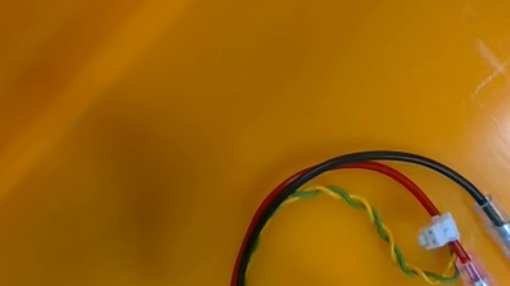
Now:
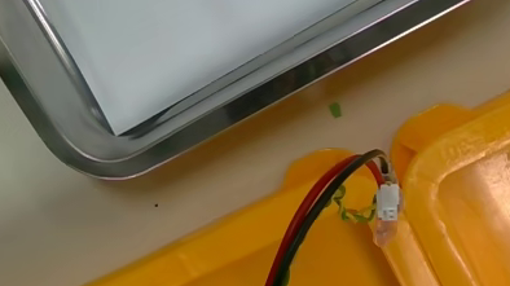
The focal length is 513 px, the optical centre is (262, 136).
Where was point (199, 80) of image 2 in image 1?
out of view
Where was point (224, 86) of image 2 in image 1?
out of view
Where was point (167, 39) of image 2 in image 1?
out of view
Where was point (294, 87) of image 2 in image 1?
out of view
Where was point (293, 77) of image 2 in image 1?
out of view
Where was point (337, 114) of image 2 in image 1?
out of view
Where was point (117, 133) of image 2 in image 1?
out of view
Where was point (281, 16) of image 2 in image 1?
out of view
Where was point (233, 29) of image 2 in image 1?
out of view
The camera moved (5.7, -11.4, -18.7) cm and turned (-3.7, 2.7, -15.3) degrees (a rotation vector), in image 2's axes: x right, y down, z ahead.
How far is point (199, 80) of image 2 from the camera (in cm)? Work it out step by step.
In image 1: out of view, so can't triangulate
Estimated depth ≈ 26.2 cm
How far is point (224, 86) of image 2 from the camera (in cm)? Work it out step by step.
In image 1: out of view, so can't triangulate
Estimated depth ≈ 25.1 cm
